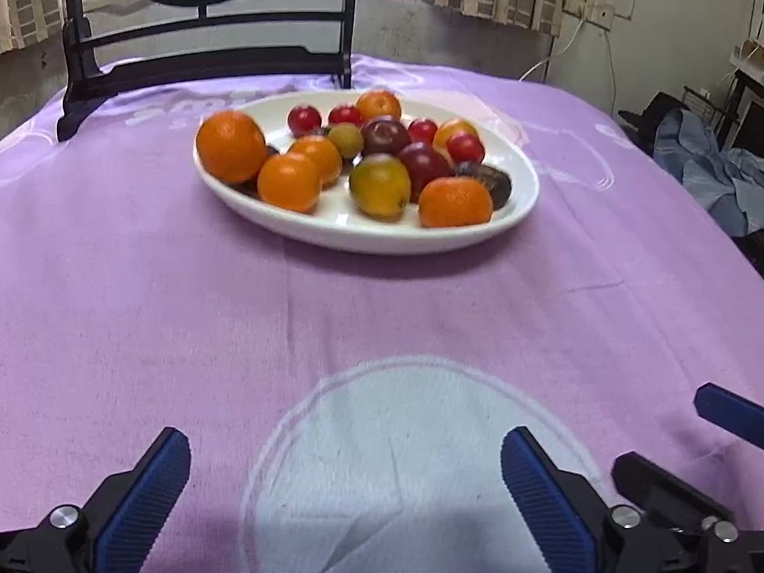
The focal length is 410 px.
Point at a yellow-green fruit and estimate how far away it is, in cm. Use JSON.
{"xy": [380, 185], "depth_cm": 23.3}
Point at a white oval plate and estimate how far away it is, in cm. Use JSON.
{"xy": [370, 235], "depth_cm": 19.5}
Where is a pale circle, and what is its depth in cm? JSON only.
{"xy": [403, 534], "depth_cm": 13.5}
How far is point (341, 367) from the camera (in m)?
0.184
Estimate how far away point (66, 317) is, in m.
0.189
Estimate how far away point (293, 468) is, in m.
0.151
